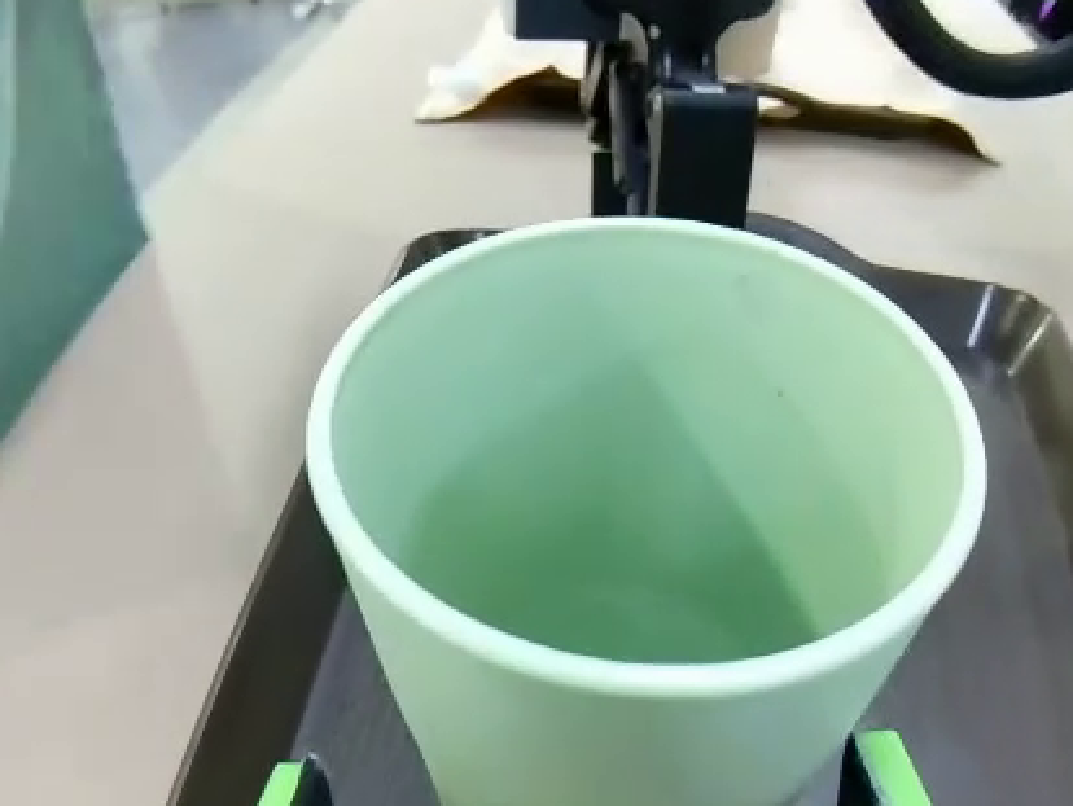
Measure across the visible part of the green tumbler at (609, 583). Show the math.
True span ≈ 8.3 cm
Edge pixels: (387, 678), (979, 428)
Span in the image = √((979 - 387)² + (678 - 428)²) = 643 px
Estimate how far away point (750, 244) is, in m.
0.141
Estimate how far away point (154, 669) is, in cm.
27.5
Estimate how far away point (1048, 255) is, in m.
0.450
